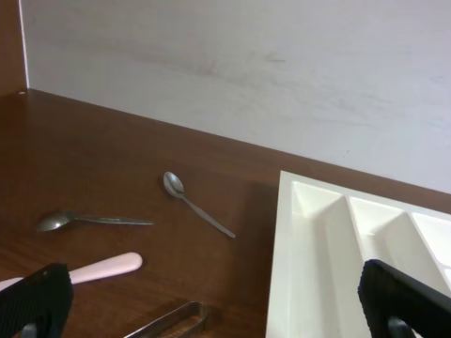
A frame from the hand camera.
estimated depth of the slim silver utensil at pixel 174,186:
44 centimetres
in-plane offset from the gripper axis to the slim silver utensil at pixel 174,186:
6 centimetres left, 14 centimetres down
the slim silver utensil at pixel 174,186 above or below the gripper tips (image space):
above
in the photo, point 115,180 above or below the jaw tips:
above
